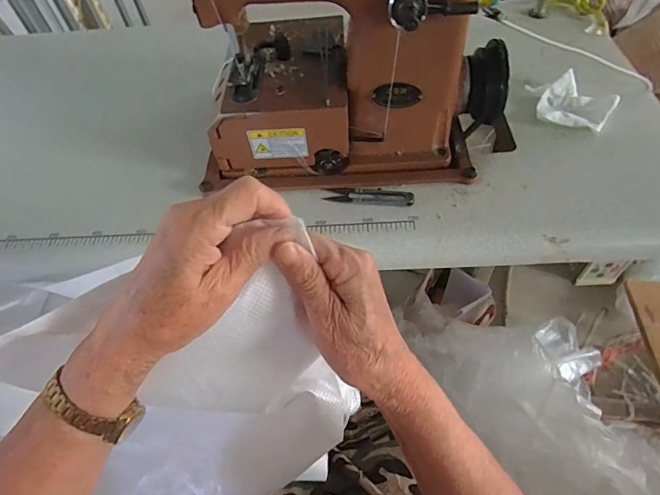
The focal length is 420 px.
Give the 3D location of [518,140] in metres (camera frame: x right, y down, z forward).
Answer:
(0.233, -0.132, 0.513)

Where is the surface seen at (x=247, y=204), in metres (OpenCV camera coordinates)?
(-0.047, -0.024, 0.236)

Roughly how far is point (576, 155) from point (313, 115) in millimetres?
318

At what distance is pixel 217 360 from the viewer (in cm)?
29.7

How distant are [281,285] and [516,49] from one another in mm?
566

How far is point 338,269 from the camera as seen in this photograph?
0.26 metres

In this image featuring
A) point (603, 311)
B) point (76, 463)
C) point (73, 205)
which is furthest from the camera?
point (603, 311)

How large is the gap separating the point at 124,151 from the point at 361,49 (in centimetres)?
79.8

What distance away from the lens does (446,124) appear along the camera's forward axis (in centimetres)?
48.0

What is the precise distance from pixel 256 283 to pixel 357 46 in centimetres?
26.7

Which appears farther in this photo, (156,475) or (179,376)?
(156,475)

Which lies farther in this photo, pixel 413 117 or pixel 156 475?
pixel 413 117

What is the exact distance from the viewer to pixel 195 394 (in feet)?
1.04

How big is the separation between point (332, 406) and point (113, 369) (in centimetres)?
17.6

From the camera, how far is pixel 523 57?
60.8 centimetres

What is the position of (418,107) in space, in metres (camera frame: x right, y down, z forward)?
(0.095, -0.151, 0.447)

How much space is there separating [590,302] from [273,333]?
115.4 cm

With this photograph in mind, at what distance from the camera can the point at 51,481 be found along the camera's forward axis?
24.9 centimetres

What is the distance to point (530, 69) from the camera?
23.21 inches

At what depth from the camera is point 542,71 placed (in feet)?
1.94

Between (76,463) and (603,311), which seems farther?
(603,311)

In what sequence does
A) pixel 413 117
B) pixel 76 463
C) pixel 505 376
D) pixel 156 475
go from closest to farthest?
pixel 76 463
pixel 156 475
pixel 413 117
pixel 505 376

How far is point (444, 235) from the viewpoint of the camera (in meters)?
0.44
